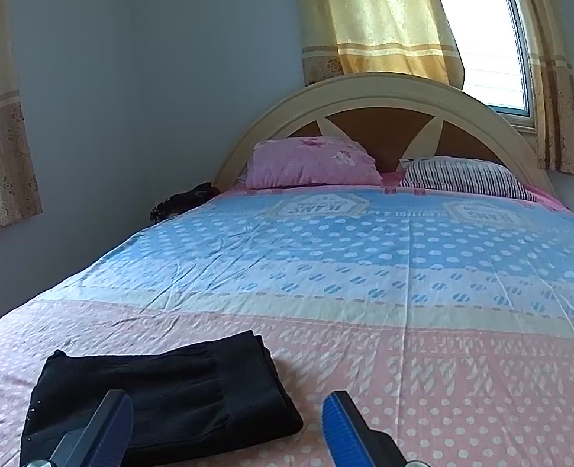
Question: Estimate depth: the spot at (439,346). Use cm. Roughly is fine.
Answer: about 43 cm

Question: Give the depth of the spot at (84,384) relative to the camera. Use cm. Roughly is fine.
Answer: about 33 cm

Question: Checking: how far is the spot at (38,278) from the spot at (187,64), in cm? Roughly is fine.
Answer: about 153 cm

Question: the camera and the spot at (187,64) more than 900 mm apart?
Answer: yes

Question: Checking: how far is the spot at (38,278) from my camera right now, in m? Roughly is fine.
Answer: about 1.39 m

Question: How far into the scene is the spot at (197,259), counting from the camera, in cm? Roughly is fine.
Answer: about 81 cm

